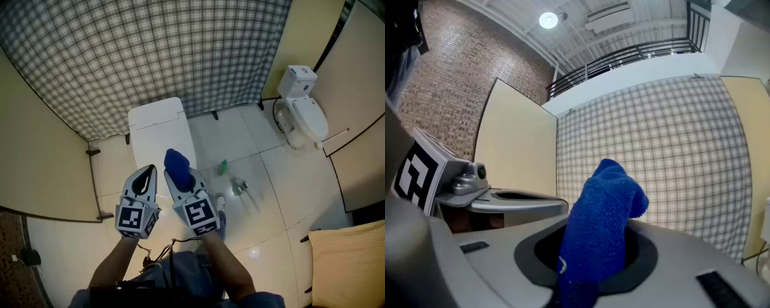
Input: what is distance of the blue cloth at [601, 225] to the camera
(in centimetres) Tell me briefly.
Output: About 6.2 centimeters from the camera.
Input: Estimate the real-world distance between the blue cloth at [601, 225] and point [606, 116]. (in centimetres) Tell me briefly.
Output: Approximately 102.2 centimeters.
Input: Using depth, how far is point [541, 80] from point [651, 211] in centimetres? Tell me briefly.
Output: Close to 420.6 centimeters.
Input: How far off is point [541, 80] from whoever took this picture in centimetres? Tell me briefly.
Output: About 313.2 centimeters.
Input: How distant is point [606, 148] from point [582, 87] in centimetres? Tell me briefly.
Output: I'd say 176.5 centimeters.
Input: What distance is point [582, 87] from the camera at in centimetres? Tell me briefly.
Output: It's roughly 205.1 centimeters from the lens.
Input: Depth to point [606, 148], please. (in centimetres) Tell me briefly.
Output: I'd estimate 91.2 centimeters.
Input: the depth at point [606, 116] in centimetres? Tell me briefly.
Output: Looks like 96.3 centimeters.
